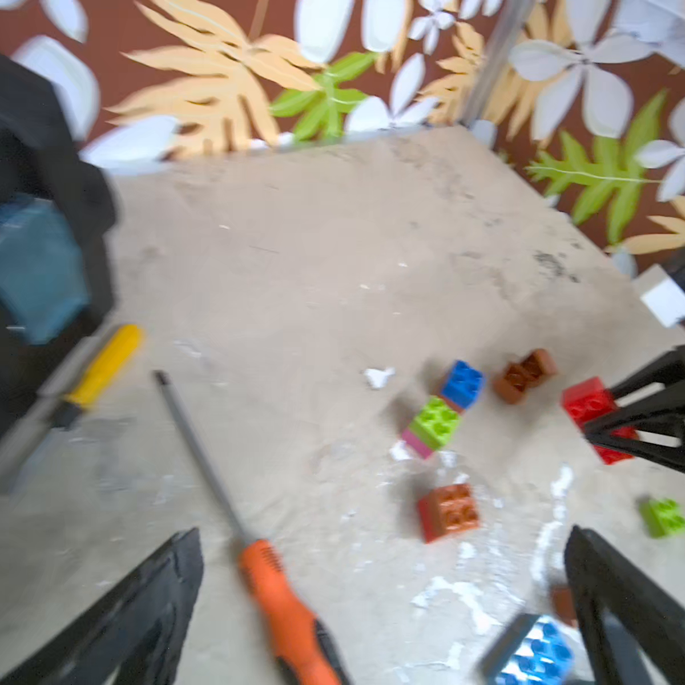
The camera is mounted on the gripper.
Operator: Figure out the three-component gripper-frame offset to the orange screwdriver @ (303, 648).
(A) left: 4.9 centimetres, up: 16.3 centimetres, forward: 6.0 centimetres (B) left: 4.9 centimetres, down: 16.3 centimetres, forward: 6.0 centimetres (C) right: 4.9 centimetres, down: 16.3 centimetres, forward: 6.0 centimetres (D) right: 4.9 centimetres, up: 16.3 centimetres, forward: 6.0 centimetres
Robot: B
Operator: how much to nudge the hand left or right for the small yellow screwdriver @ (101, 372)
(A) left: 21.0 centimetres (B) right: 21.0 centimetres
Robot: A
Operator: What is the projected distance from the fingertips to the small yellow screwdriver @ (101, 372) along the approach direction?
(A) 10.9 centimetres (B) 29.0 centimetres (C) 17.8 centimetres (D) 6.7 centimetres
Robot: C
